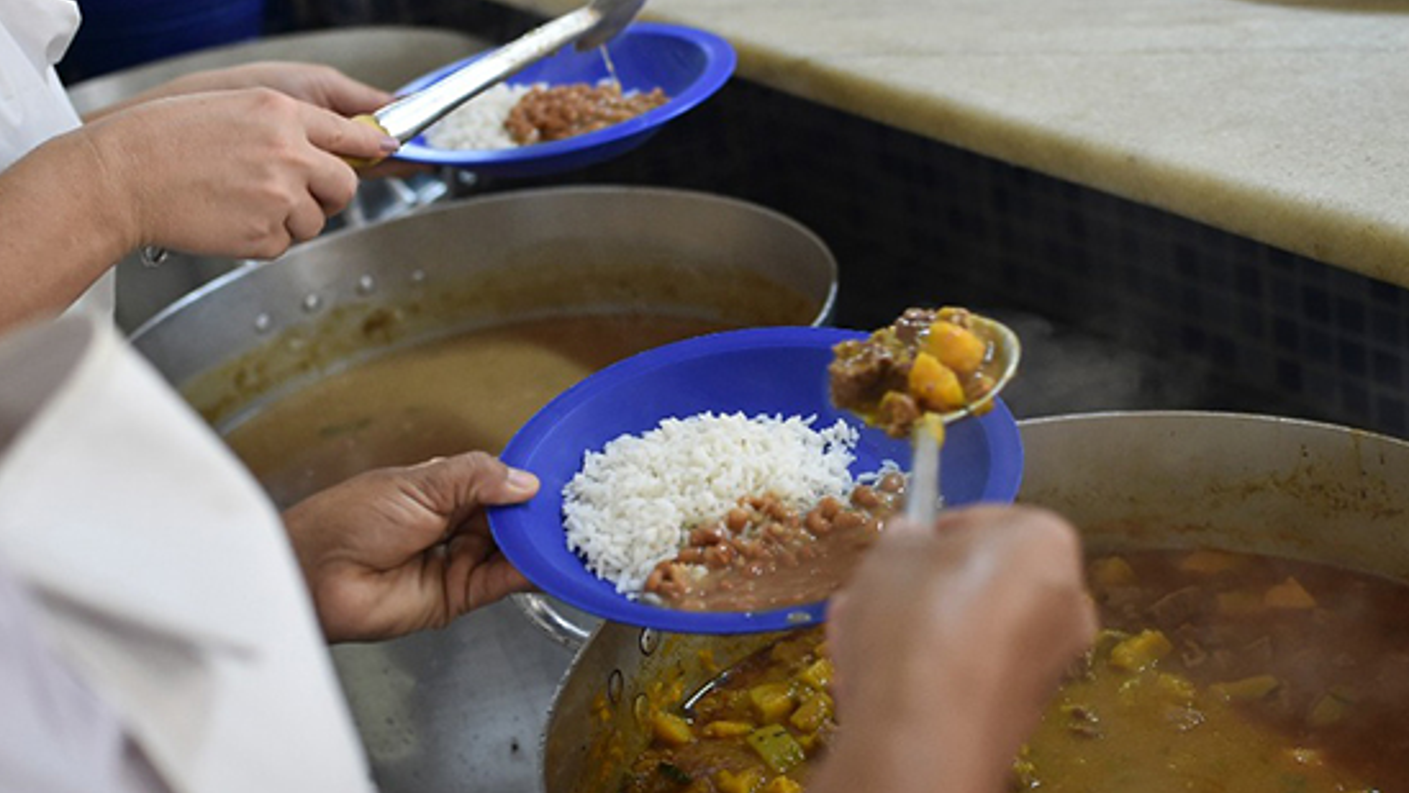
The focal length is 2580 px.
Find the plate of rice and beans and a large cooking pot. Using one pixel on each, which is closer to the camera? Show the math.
Plate of rice and beans: at (722, 486), depth ≈ 112.4 cm
Large cooking pot: at (427, 293), depth ≈ 151.1 cm
Depths: 112.4 < 151.1
Answer: plate of rice and beans
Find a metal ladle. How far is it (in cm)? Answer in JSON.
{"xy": [542, 37], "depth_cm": 136.8}
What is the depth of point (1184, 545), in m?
1.180
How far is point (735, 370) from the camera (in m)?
1.219
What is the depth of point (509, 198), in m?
1.469
